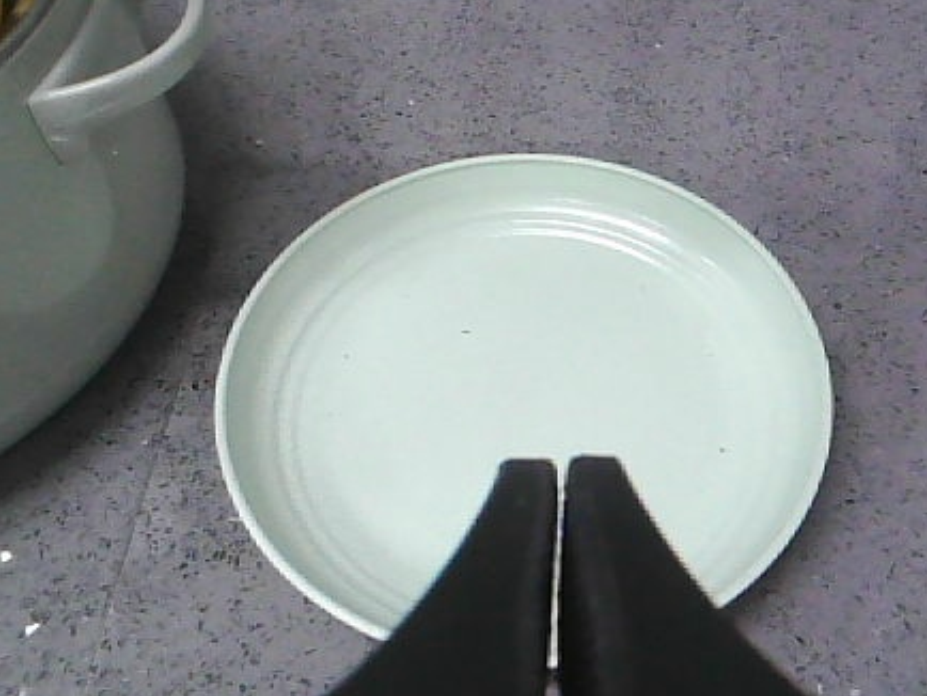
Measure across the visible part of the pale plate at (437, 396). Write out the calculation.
Physical span ~ 19.5 cm
Edges: (217, 418), (825, 358)
Span in pixels = sqrt((825 - 217)**2 + (418 - 358)**2) = 611 px
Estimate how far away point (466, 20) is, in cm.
51.7
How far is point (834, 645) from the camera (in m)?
0.317
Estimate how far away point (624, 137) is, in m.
0.461
